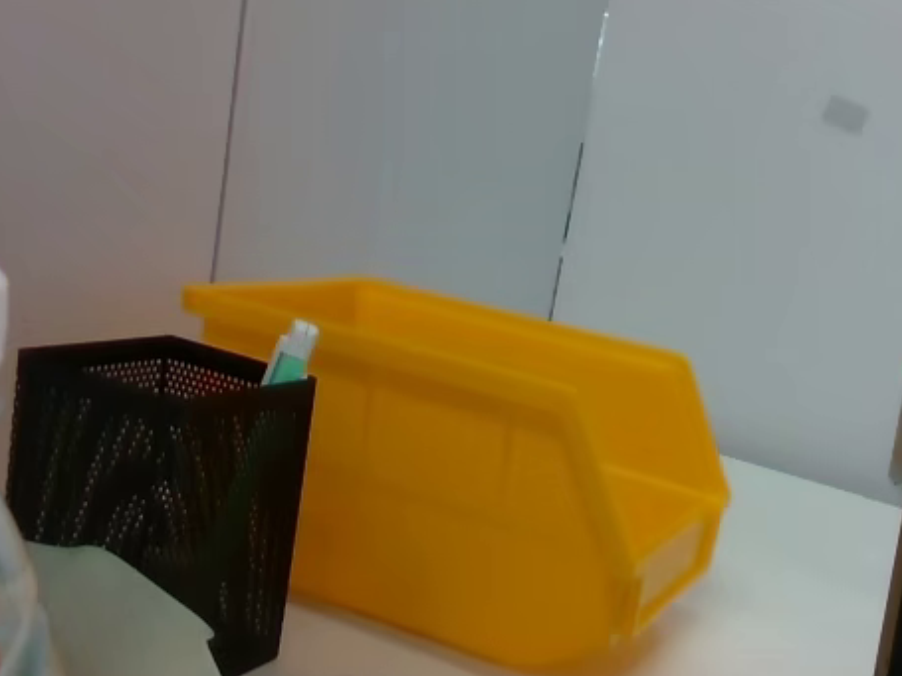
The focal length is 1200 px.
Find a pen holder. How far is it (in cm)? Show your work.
Position in the image: (155, 454)
Opposite edges: (8, 482), (297, 521)
Apparent span = sqrt((297 - 8)^2 + (521 - 482)^2) = 292 px
Real span ≈ 9.7 cm
Distance = focal length * real span / apparent span = 1200 * 9.7 / 292 = 39.9 cm
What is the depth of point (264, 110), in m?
0.627
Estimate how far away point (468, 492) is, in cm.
47.1
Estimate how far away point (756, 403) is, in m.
0.936
